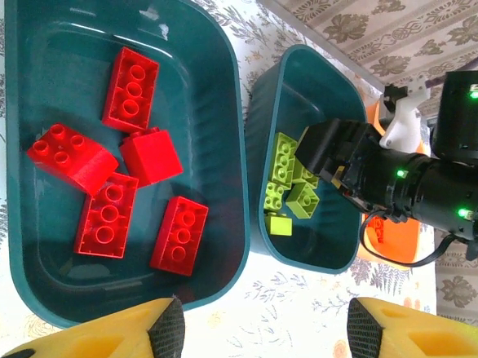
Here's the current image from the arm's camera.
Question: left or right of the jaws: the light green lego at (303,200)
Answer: right

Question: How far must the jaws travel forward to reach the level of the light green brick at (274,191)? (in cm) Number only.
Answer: 25.7

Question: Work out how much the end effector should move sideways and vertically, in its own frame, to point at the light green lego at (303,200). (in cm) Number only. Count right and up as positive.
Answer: (4.9, -9.9)

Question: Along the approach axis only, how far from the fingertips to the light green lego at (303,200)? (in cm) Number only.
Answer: 27.3

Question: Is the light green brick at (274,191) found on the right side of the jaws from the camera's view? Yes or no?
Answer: yes

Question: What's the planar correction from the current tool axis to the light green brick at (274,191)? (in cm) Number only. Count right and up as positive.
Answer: (1.4, -8.0)

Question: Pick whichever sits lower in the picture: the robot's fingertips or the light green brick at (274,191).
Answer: the robot's fingertips

